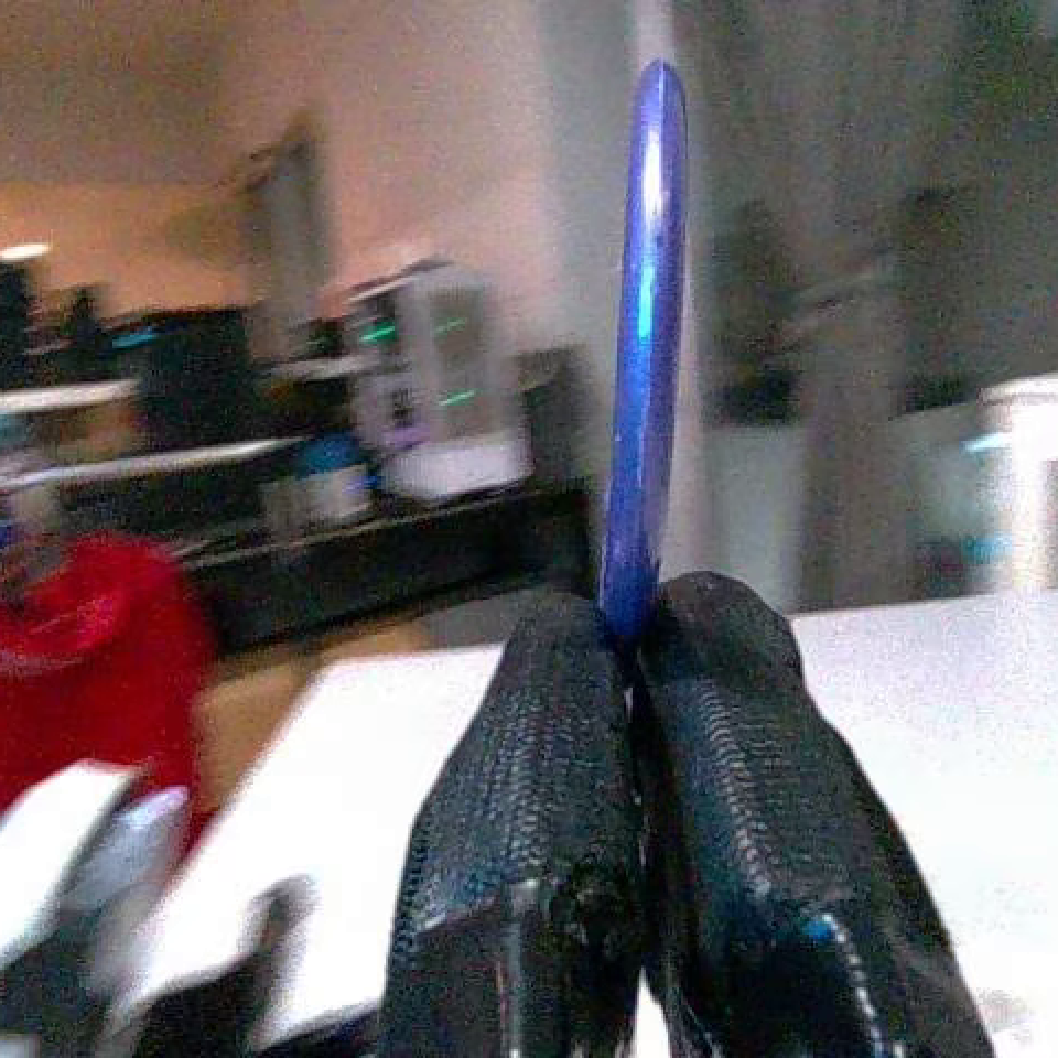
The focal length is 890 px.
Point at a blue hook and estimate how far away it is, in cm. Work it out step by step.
Position in the image: (638, 331)
Edges: (627, 644), (668, 64)
Apparent size = √((668 - 627)² + (644 - 64)²) = 581 px
True size ≈ 5.6 cm
Depth = focal length · true size / apparent size = 890 · 5.6 / 581 = 8.6 cm
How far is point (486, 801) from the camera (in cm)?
6.2
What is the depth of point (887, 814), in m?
0.07
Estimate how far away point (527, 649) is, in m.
0.08
